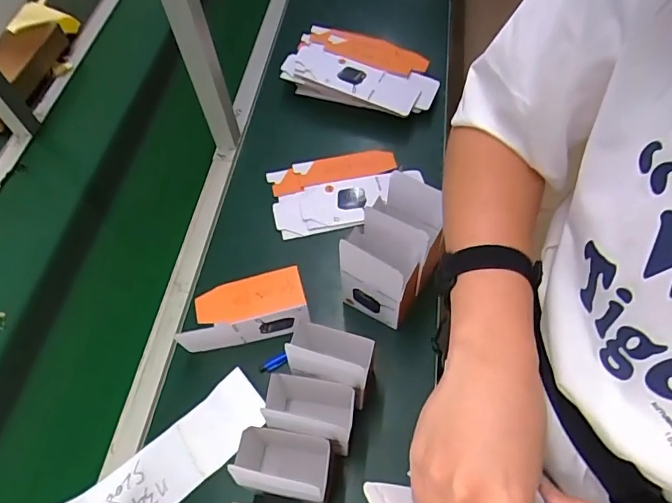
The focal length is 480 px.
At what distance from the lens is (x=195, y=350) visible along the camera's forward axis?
0.707 meters

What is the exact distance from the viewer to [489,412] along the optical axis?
28.8 centimetres

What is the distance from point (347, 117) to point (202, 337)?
55.1cm

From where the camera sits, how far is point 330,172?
878 millimetres

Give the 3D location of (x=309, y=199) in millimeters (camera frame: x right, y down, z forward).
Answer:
(-48, -93, 863)

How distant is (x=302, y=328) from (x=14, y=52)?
3.027 ft

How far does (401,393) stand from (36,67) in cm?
103.9

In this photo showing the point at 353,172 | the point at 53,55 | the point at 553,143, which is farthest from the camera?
the point at 53,55

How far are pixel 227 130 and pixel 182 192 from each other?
173mm

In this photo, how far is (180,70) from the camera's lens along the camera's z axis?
2.649ft

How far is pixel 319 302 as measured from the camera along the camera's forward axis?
0.830 m

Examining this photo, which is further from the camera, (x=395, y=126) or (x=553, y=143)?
(x=395, y=126)

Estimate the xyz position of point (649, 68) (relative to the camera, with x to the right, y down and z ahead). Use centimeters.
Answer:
(15.7, -9.2, 24.1)

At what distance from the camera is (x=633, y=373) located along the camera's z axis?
0.304m

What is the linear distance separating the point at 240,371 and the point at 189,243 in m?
0.273

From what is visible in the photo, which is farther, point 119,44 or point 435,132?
point 119,44

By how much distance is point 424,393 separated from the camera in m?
0.717

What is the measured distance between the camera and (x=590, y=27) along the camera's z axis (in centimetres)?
27.2

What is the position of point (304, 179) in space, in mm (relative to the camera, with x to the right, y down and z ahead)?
(-56, -130, 871)

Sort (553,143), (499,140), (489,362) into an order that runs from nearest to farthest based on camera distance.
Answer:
1. (489,362)
2. (553,143)
3. (499,140)

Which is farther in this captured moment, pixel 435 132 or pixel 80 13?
pixel 80 13

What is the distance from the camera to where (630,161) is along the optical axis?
27.2cm

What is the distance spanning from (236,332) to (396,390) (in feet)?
0.815
